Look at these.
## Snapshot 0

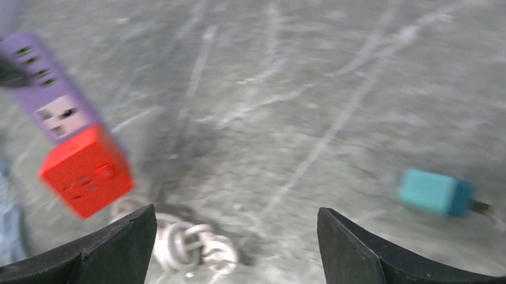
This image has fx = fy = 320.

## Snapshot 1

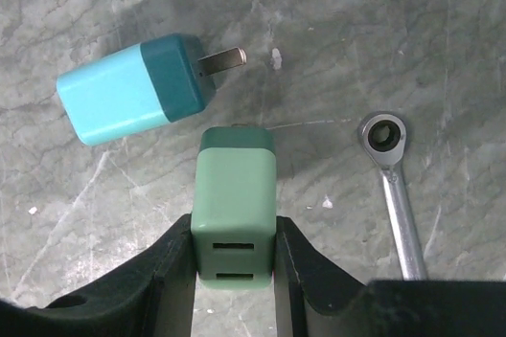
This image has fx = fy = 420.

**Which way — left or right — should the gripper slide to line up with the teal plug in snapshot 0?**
right

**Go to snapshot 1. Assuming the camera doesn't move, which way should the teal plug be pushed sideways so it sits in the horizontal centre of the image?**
right

